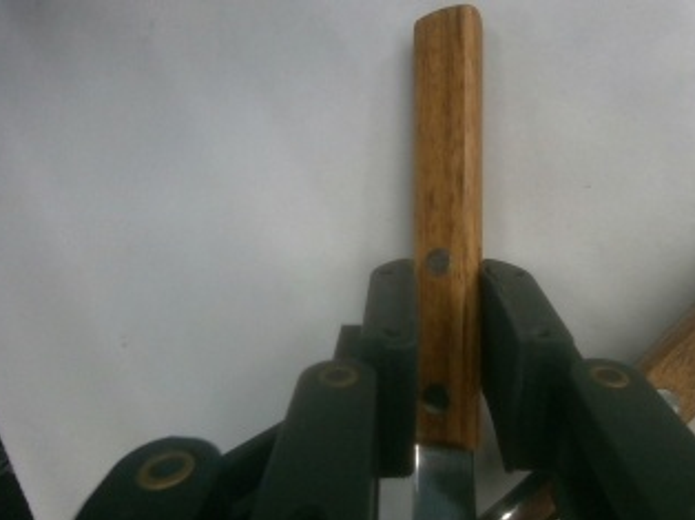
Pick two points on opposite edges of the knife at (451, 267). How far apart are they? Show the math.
Actual size ≈ 1.1 cm
Opposite edges: (418, 267), (480, 267)
Size in pixels = 480 - 418 = 62 px
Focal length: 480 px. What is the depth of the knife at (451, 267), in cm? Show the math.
Distance = focal length · actual size / size in pixels = 480 · 1.1 / 62 = 8.5 cm
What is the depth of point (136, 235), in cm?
11.6
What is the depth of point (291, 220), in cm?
11.6
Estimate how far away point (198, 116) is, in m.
0.120
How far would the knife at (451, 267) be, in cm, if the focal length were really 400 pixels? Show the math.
Distance = focal length · actual size / size in pixels = 400 · 1.1 / 62 = 7.1 cm
